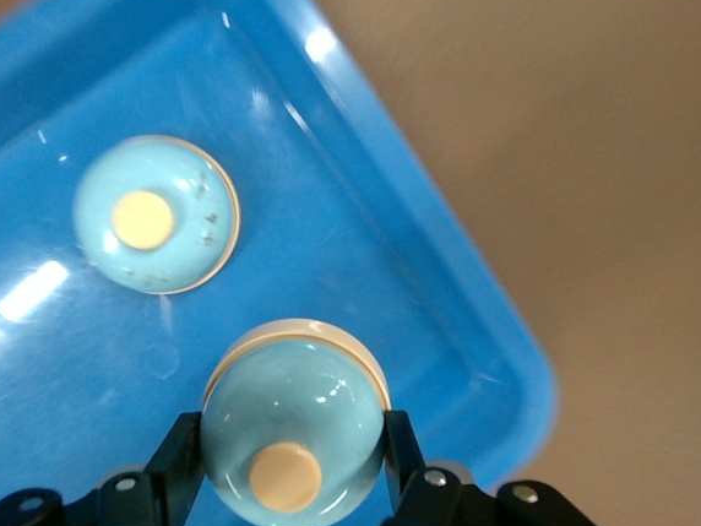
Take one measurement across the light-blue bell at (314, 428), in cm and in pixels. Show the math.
Actual size ≈ 5.5 cm
Opposite edges: (202, 413), (382, 437)
Apparent size = √((382 - 202)² + (437 - 413)²) = 182 px
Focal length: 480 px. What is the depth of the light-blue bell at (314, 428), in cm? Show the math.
Depth = focal length × actual size / apparent size = 480 × 5.5 / 182 = 14.5 cm
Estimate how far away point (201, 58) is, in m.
0.20
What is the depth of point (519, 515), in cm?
9.8
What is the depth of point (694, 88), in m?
0.24
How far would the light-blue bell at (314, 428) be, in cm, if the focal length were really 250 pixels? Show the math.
Depth = focal length × actual size / apparent size = 250 × 5.5 / 182 = 7.6 cm
